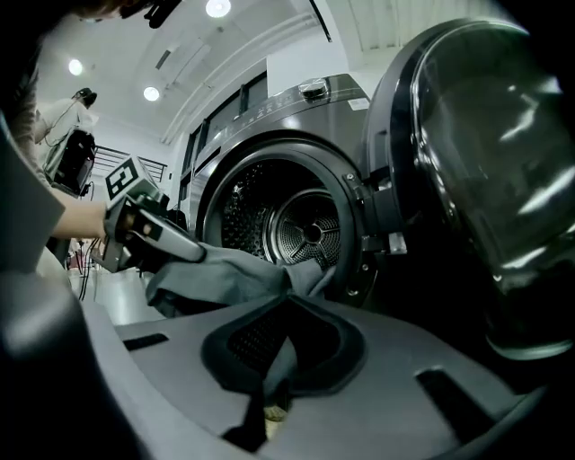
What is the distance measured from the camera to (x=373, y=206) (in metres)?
0.14

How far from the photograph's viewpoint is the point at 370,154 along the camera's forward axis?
130mm

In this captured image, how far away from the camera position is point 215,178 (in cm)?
35.8

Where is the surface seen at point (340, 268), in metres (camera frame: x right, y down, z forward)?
(0.082, 0.062, 0.199)

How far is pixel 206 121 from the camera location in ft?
10.24

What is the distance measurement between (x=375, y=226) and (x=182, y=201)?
14.164 feet

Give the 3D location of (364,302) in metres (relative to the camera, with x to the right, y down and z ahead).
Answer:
(0.114, 0.110, 0.171)

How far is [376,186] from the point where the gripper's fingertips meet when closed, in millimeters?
165

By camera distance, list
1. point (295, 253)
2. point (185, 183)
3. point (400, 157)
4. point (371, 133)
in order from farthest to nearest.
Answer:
point (185, 183) → point (295, 253) → point (371, 133) → point (400, 157)

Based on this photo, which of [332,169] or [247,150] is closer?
[332,169]

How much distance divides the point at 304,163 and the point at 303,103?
0.15 meters

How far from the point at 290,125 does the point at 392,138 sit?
204 millimetres

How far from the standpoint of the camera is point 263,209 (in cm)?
74.6

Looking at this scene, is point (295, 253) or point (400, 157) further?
point (295, 253)

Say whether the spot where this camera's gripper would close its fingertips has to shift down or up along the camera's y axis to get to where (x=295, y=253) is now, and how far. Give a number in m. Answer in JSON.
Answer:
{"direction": "down", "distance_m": 0.086}

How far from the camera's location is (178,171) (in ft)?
10.45

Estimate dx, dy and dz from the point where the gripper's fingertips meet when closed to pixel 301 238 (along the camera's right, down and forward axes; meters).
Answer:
(0.082, 0.001, 0.615)

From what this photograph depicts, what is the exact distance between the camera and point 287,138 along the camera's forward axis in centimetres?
25.7

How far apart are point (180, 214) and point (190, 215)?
2.97 m

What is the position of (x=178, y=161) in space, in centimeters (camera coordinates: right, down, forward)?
(-328.4, -202.4, 317.2)

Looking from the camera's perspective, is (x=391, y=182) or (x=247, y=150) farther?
(x=247, y=150)

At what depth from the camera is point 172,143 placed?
3568mm

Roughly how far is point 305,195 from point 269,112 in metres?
0.48

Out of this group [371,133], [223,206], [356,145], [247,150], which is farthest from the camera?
[223,206]

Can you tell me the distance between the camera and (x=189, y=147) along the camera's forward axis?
3.36 meters

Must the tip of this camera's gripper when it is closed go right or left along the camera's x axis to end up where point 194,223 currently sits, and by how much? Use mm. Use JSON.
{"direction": "left", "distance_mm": 289}

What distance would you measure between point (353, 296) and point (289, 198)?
2.074 ft
